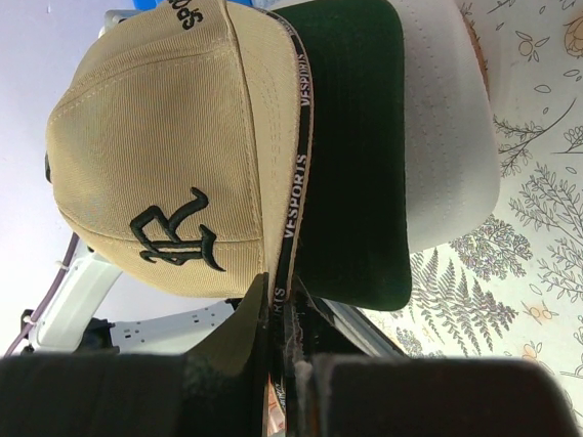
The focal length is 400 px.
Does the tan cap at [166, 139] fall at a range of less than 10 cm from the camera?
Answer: No
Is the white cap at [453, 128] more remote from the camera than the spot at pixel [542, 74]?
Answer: No
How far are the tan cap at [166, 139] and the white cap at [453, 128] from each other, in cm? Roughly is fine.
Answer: 12
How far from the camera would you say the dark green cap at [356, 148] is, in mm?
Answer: 176
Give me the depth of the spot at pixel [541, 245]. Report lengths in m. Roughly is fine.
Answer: 0.24
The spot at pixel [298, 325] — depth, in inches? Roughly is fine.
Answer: 4
